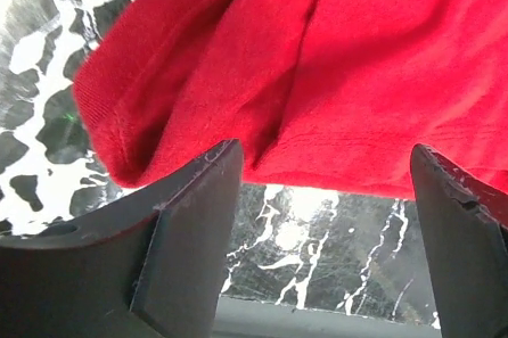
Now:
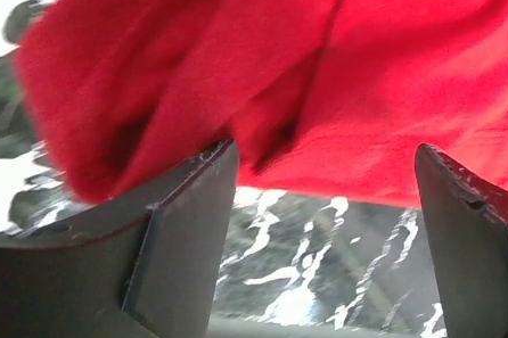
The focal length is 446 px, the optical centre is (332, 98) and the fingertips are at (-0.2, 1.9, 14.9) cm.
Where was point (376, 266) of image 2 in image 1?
[375, 255]
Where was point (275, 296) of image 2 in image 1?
[285, 281]
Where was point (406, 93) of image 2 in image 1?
[368, 96]
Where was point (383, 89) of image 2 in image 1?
[348, 93]
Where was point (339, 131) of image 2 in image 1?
[316, 129]
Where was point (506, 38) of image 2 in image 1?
[453, 45]
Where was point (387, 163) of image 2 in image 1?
[365, 156]
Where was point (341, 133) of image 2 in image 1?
[317, 131]
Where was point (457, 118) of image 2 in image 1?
[419, 115]
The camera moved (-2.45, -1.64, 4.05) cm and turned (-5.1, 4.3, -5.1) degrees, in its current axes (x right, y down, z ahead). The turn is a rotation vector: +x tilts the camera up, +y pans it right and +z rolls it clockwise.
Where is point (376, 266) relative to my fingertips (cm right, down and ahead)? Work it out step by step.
Match in image 1: (375, 255)
Lens distortion: small
Corrected for the turn = (375, 255) rotated by (5.1, -4.3, 5.1) degrees = (329, 213)
Parallax in y = 213 - 266 = -53 px
Pixels from centre = 213 - 98 = 115 px
Depth = (focal length * move down - pixels from centre * move ahead) / parallax = (446 * (-1.64) - 115 * 4.05) / (-53) = (-731.44 - 465.75) / (-53) = -1197.19 / (-53) = 22.6 cm
Right of the camera = (x - centre x) * depth / focal length = (376 - 332) * 22.6 / 446 = 2.2 cm
Down from the camera = (y - centre y) * depth / focal length = (266 - 98) * 22.6 / 446 = 8.5 cm
From the fingertips = (right, down, depth) - fingertips = (2.2, 8.5, 22.6) - (-0.2, 1.9, 14.9) = (2.4, 6.6, 7.7) cm
Between the fingers? no
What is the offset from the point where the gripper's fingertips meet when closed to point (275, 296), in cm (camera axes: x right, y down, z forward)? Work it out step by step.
Match in image 1: (285, 281)
Lens distortion: small
Corrected for the turn = (285, 281) rotated by (5.1, -4.3, 5.1) degrees = (239, 232)
Parallax in y = 232 - 296 = -64 px
Pixels from centre = 232 - 98 = 134 px
Depth = (focal length * move down - pixels from centre * move ahead) / parallax = (446 * (-1.64) - 134 * 4.05) / (-64) = (-731.44 - 542.7) / (-64) = -1274.14 / (-64) = 19.9 cm
Right of the camera = (x - centre x) * depth / focal length = (275 - 332) * 19.9 / 446 = -2.5 cm
Down from the camera = (y - centre y) * depth / focal length = (296 - 98) * 19.9 / 446 = 8.8 cm
From the fingertips = (right, down, depth) - fingertips = (-2.5, 8.8, 19.9) - (-0.2, 1.9, 14.9) = (-2.3, 6.9, 5.0) cm
Between the fingers? no
